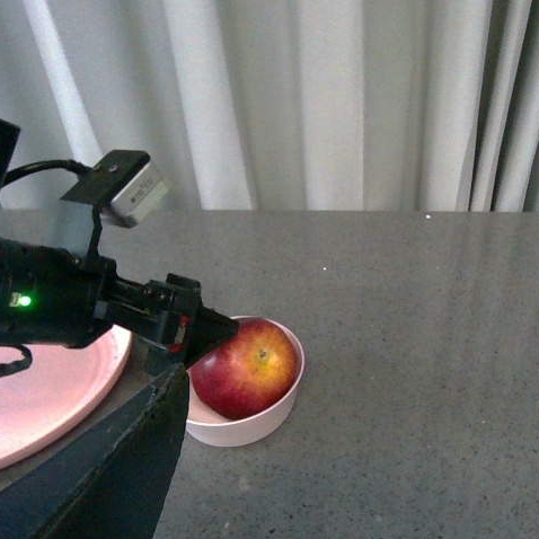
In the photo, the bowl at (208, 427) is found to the left of the gripper.
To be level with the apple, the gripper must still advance 186 mm.
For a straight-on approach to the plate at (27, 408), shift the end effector 278 mm to the left and 224 mm down.
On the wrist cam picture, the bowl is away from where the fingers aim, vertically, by 199 mm down.
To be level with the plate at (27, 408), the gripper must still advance 200 mm.
